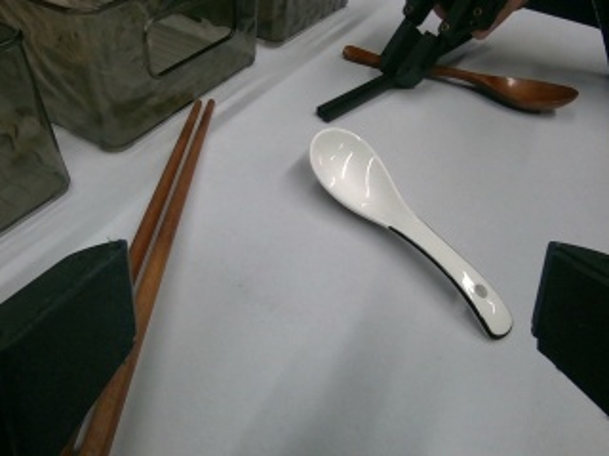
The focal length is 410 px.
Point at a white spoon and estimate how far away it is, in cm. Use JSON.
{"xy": [354, 177], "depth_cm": 22.0}
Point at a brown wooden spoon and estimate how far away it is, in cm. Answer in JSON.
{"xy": [524, 94], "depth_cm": 31.3}
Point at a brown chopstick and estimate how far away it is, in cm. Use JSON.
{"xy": [96, 436], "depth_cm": 12.3}
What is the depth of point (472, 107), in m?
0.314
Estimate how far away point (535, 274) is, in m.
0.208
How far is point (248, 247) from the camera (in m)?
0.198
